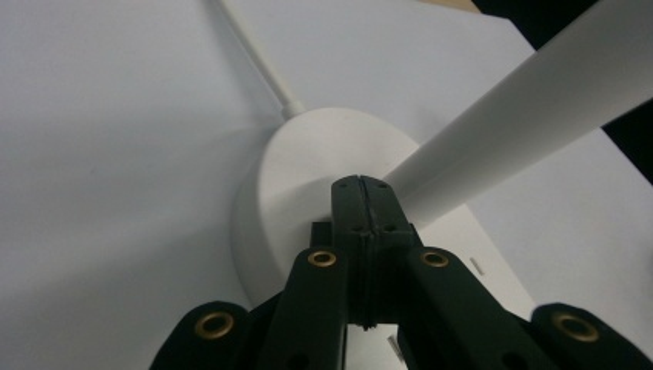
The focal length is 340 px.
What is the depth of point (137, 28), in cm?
14.7
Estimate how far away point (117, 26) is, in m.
0.142
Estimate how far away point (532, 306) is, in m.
0.142
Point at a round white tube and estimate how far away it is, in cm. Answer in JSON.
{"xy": [581, 82], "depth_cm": 6.7}
